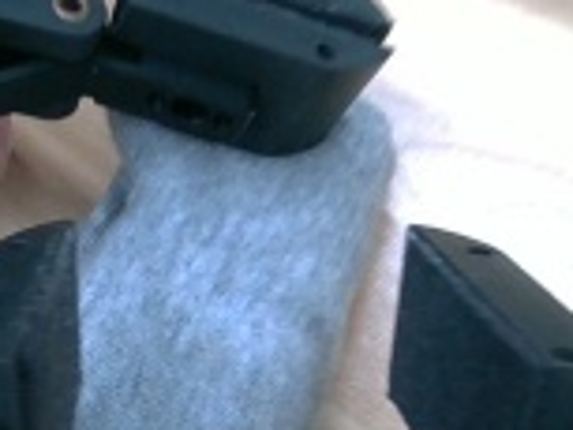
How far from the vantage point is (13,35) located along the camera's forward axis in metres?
0.102

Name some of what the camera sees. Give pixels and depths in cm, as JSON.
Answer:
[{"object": "small grey fabric roll", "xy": [226, 357], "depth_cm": 10.3}]

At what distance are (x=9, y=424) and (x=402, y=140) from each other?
11.0 centimetres

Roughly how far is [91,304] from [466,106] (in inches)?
3.47

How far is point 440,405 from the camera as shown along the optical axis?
0.279 feet

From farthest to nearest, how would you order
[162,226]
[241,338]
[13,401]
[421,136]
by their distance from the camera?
[421,136] → [162,226] → [241,338] → [13,401]

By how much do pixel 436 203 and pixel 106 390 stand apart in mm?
77

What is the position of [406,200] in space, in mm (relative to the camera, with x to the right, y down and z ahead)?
(21, -3, 156)

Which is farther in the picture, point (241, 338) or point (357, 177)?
point (357, 177)

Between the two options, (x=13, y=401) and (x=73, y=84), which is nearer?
(x=13, y=401)

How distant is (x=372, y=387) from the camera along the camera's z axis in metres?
0.138

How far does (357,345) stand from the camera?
14.2cm

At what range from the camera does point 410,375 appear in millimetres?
92

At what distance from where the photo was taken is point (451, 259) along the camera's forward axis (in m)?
0.088

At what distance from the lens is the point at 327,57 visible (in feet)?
0.401

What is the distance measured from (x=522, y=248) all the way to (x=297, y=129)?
0.047 meters

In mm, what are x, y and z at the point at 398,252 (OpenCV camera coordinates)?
(20, 7, 151)

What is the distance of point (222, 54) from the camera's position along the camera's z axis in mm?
117
